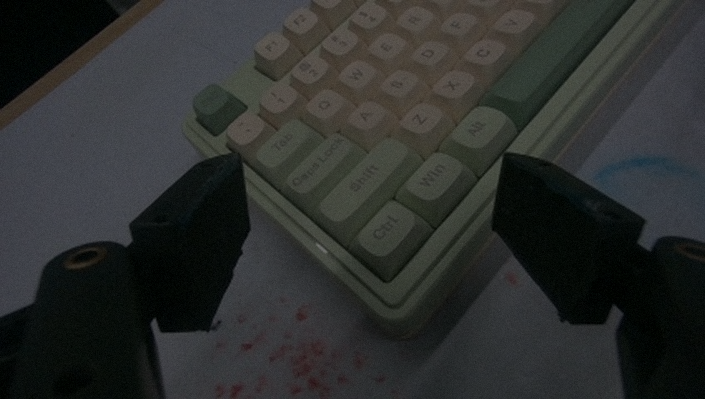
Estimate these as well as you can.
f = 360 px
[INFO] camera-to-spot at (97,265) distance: 0.067 m.
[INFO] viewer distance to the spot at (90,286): 0.062 m.
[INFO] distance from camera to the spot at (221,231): 0.090 m.
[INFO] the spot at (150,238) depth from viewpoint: 0.071 m.
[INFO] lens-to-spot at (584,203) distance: 0.078 m.
